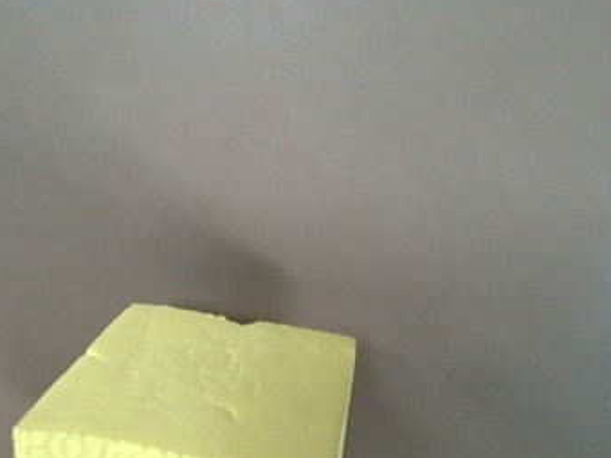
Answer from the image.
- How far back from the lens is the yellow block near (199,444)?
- 119 mm
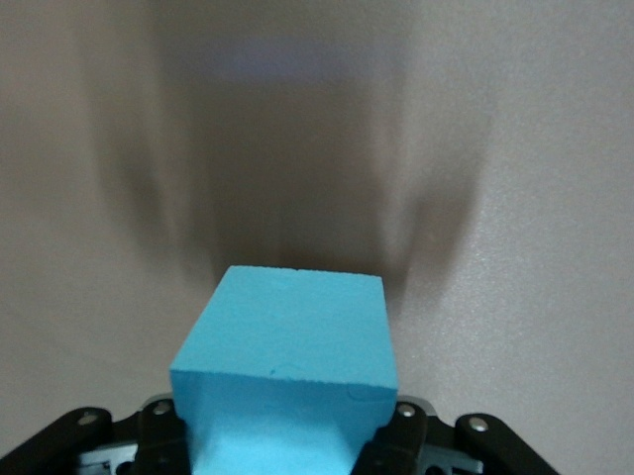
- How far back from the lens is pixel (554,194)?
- 127 mm
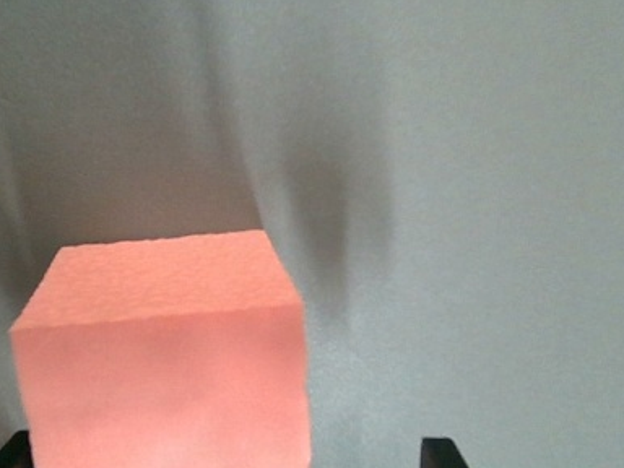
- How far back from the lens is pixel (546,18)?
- 183 mm
